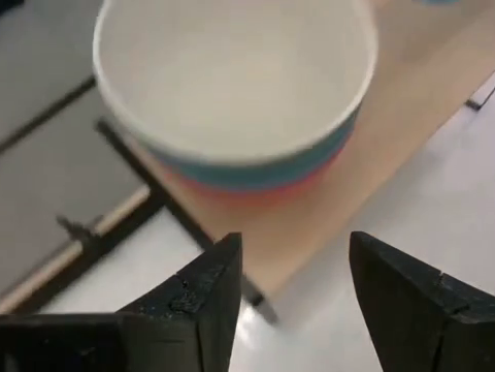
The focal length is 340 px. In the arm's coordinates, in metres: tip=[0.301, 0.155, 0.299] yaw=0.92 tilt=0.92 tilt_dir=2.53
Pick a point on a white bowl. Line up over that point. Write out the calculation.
White bowl: pixel (232, 76)
Spot straight below the gripper: (289, 356)
Gap right in the image ~ -0.034 m
Gap up in the image ~ 0.130 m
Image right, in the arm's axes = (cos(yaw), sin(yaw)) = (cos(0.92), sin(0.92)) = (0.606, 0.796)
Image up, in the arm's axes = (-sin(yaw), cos(yaw)) = (-0.796, 0.606)
Move = gap right * image right + gap up * image up = -0.034 * (0.606, 0.796) + 0.130 * (-0.796, 0.606) = (-0.124, 0.052) m
Goal = tip + move = (0.301, 0.155) + (-0.124, 0.052) = (0.177, 0.207) m
Distance to move = sqrt((-0.124)**2 + 0.052**2) = 0.134 m
Lined up to begin with (within 0.02 m)? 0.134 >= 0.02, so no
